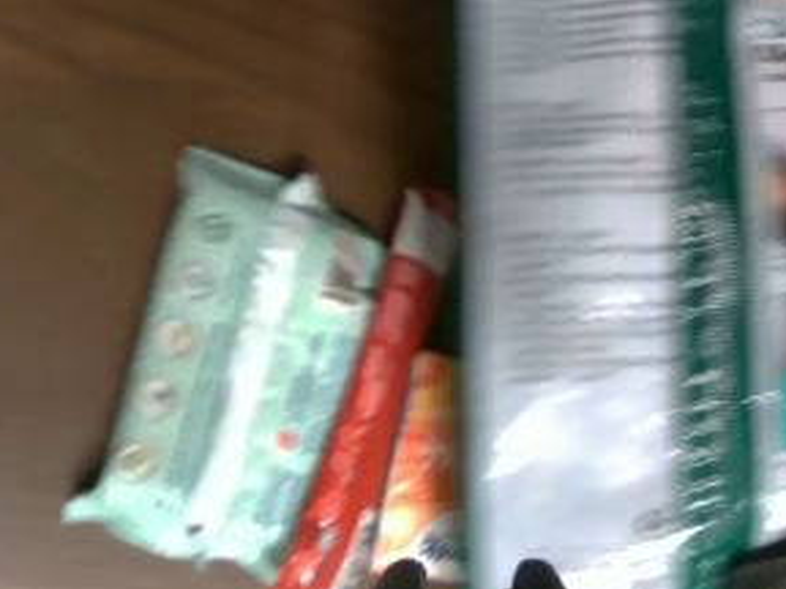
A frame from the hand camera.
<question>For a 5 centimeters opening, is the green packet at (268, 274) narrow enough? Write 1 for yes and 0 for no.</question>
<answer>0</answer>
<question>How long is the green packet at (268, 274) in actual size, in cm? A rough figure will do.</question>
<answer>around 13 centimeters</answer>
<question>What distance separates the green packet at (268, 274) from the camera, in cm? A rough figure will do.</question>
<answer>around 28 centimeters</answer>
